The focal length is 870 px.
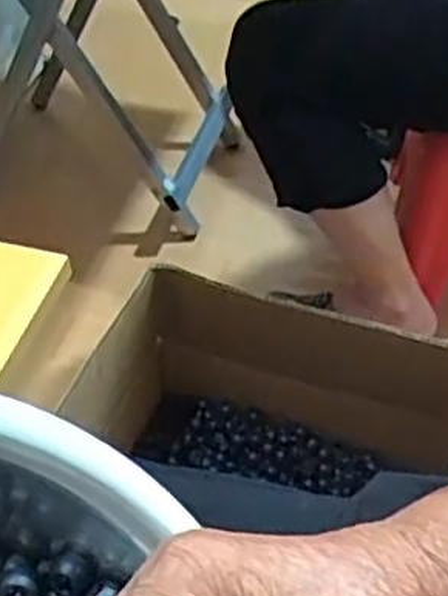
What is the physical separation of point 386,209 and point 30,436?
671 mm

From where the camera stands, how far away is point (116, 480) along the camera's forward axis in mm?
344

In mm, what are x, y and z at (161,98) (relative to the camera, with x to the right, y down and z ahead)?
(-96, -308, 1377)

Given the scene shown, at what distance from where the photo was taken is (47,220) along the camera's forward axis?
1.511 metres

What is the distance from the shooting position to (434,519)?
273 mm

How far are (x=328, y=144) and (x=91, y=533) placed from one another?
2.023 feet

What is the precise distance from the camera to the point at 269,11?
2.895 ft

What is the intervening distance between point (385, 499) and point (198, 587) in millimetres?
160

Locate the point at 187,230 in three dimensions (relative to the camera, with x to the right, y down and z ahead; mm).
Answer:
(-51, -93, 1243)

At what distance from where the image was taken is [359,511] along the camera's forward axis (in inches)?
14.96

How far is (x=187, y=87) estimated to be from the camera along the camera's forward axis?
132.8 cm

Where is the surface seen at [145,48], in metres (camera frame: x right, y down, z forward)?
(-0.114, -0.364, 1.310)

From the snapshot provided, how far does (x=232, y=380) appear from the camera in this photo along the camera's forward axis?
2.989ft

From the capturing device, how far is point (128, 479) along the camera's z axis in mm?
345

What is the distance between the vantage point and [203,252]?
1.237 meters

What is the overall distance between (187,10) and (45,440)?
116.9 cm
